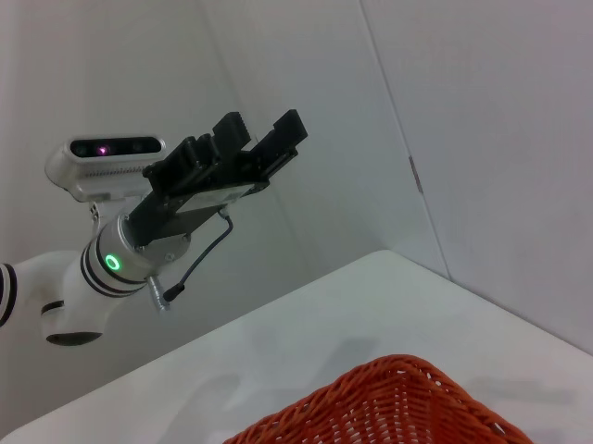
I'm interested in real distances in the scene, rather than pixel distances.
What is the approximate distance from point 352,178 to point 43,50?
22.42 inches

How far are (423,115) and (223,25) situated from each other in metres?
0.602

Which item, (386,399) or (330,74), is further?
(330,74)

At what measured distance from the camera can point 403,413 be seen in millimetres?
433

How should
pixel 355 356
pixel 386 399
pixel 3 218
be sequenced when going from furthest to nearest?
pixel 3 218 → pixel 355 356 → pixel 386 399

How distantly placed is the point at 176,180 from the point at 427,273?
0.443m

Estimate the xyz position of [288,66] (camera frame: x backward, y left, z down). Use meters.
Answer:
(-0.850, 0.022, -0.238)

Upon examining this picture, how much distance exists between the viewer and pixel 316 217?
106.5 cm

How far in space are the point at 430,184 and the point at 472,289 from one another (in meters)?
0.128

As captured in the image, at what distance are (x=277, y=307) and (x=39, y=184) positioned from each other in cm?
50.0

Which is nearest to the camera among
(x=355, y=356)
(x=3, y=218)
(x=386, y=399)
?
(x=386, y=399)

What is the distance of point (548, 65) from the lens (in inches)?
15.07

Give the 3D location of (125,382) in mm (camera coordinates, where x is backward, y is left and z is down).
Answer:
(-744, 233, 210)

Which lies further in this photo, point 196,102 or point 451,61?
point 196,102

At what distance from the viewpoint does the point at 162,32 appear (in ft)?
3.336

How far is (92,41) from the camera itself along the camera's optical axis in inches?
38.33

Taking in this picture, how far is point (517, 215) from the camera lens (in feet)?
1.613

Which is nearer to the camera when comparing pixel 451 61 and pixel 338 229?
pixel 451 61

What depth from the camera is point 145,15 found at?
100.0cm

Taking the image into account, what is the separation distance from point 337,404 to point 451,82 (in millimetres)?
290

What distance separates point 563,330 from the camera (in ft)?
1.632

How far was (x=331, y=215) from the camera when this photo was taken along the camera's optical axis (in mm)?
980

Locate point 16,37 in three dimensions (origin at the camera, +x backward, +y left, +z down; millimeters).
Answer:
(-927, 470, -305)
